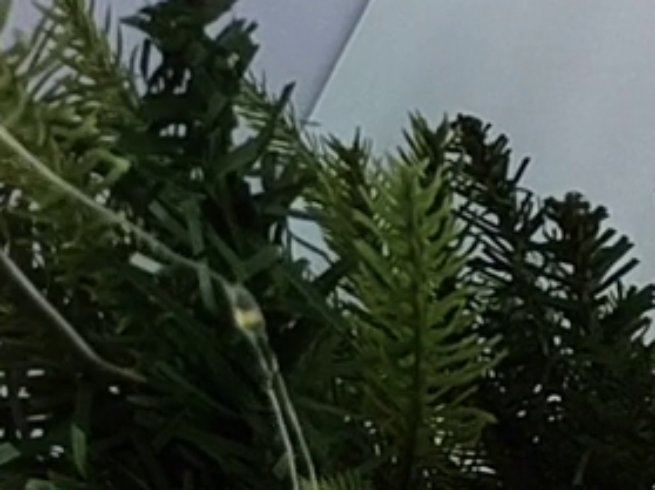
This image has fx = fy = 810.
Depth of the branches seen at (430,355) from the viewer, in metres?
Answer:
0.110 metres.
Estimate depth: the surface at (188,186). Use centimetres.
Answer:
10.3 centimetres.
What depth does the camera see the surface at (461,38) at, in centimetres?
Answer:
62.9 centimetres.
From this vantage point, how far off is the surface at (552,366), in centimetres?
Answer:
12.7 centimetres.
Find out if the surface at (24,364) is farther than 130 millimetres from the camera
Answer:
No.
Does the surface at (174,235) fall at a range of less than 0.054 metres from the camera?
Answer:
No.
